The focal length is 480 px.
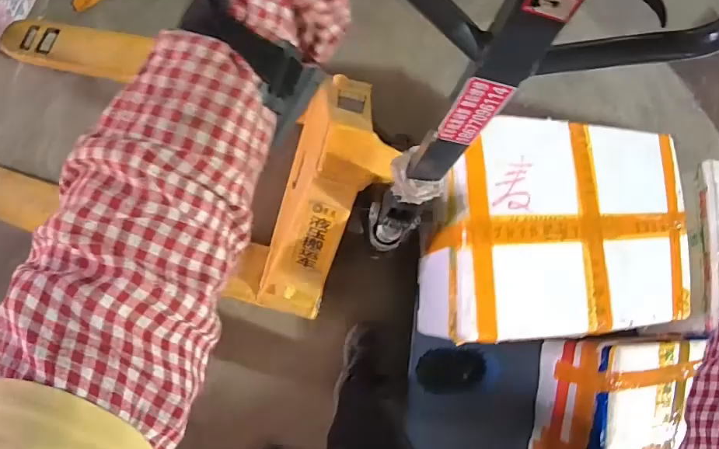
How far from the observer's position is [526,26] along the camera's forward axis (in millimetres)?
361

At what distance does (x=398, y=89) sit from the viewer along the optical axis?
4.296ft

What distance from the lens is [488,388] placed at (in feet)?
3.992

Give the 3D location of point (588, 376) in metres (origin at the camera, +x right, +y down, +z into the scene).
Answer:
(0.526, 0.356, 0.973)

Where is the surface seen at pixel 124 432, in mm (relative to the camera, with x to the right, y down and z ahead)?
(-92, 86, 163)

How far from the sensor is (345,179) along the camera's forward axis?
93.8 cm

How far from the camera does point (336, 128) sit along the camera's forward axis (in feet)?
3.055

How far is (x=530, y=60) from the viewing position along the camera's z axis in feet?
1.328

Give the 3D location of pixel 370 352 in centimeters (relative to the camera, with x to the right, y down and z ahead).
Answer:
(3.1, 33.5, 121.8)

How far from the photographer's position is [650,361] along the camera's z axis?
2.961 feet

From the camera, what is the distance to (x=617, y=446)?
85.1 centimetres

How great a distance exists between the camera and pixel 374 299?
4.109 feet
